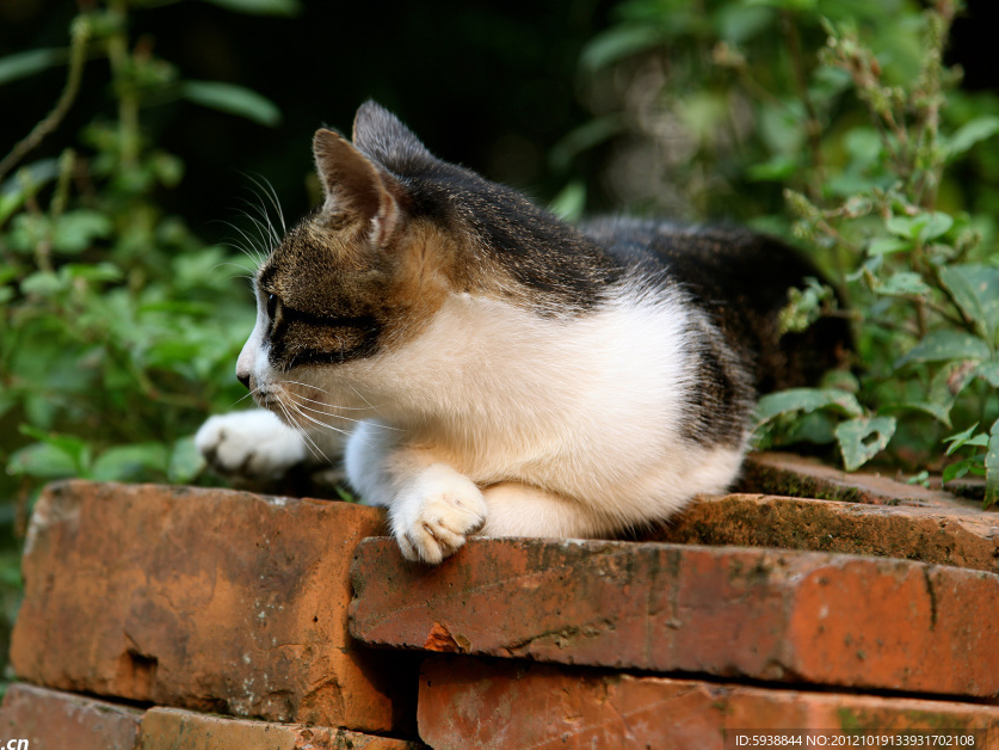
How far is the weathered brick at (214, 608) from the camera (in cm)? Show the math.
Endpoints: (17, 613), (416, 659)
Physical size ≈ 22.9 cm
Size in pixels = √((416 − 17)² + (659 − 613)²) = 402 px
Focal length ≈ 4280 px
Depth = focal length × physical size / size in pixels = 4280 × 22.9 / 402 = 243.8 cm
